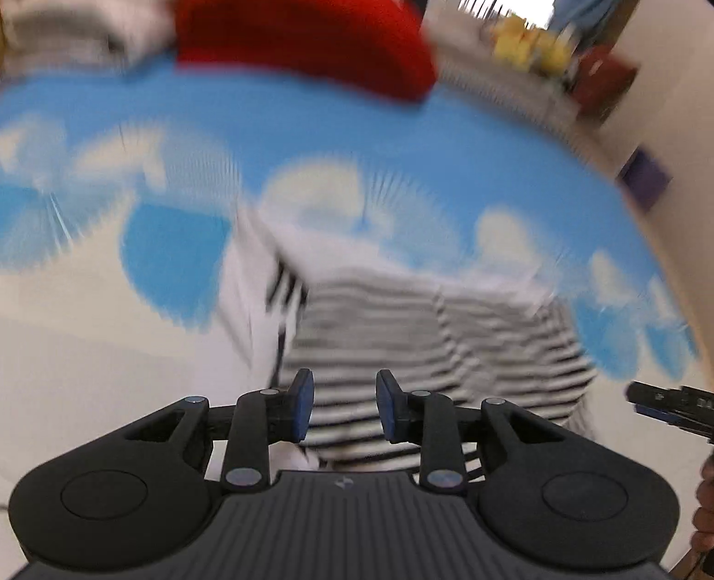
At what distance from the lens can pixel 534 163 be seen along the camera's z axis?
75.3 cm

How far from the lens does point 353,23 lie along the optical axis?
1.601 ft

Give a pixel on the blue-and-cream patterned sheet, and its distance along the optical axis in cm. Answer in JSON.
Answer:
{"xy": [182, 251], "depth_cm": 30.5}

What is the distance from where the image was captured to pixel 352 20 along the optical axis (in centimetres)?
48.1

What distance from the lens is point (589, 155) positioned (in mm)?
1049

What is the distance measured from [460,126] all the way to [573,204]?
0.34 metres

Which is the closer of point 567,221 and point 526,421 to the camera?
point 526,421

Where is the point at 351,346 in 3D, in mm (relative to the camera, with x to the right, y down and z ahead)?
(-4, 43, 259)

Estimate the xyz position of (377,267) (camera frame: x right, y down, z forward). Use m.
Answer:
(0.020, -0.021, 0.327)

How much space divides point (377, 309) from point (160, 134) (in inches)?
15.74

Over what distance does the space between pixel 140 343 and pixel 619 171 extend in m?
1.59

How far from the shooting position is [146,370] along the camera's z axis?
0.23 m

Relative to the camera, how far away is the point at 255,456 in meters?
0.07

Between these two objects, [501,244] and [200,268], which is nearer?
[200,268]

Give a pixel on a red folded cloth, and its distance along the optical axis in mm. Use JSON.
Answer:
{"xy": [307, 39], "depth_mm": 521}

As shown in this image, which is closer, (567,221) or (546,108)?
(567,221)

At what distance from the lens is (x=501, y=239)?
1.601 ft

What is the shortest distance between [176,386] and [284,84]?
0.60 m

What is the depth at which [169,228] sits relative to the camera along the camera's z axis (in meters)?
0.31

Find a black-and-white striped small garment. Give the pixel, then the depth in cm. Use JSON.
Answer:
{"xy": [426, 329], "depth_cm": 28.9}
